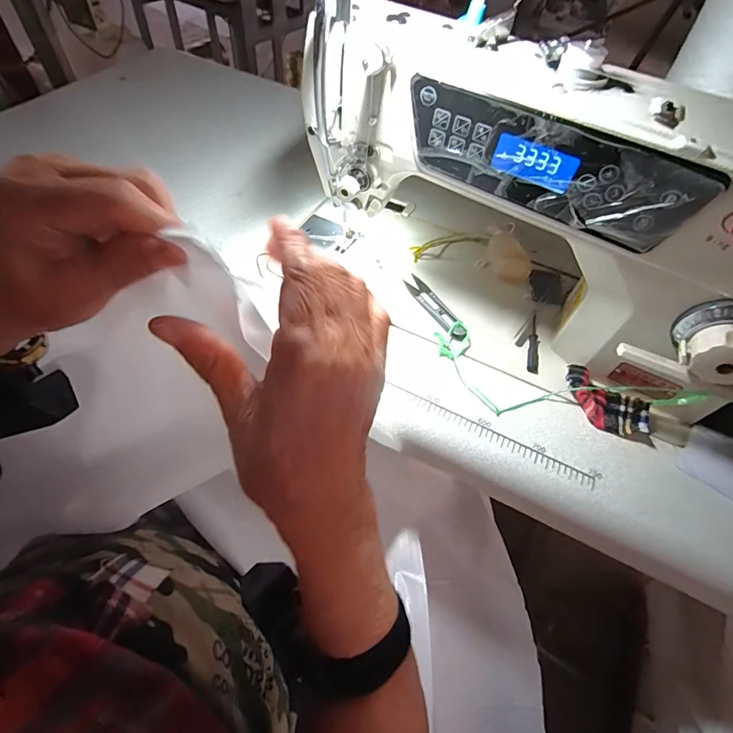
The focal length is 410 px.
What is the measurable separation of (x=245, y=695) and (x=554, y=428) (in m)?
0.32

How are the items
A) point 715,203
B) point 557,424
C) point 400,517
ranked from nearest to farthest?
point 715,203
point 557,424
point 400,517

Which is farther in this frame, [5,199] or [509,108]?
[509,108]

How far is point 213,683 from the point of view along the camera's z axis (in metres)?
0.29

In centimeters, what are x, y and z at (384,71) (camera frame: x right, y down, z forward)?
(1.3, -20.8, 28.8)

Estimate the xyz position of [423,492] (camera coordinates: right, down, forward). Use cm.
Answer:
(6.9, 15.4, 49.7)

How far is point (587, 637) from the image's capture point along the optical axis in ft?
2.53

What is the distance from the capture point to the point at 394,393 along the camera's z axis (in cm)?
37.2

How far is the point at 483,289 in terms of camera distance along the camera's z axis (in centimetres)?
45.7

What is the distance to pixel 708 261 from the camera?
27.7 centimetres

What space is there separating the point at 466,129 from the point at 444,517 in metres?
0.41

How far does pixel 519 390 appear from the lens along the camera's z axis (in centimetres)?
38.8

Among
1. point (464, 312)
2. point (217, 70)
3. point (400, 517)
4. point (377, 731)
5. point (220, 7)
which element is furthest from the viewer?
point (220, 7)

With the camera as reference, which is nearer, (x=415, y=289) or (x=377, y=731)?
(x=377, y=731)

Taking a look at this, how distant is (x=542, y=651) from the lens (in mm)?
797

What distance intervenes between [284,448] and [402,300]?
28.9 centimetres

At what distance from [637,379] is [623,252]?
5.20 inches

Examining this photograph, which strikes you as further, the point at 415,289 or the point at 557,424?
the point at 415,289

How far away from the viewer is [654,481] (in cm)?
34.5

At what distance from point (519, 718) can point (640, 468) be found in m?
0.32

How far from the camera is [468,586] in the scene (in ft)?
1.58

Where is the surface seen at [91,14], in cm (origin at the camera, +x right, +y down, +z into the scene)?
(-84.1, -107.8, 125.0)

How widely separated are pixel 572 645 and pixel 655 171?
866 millimetres
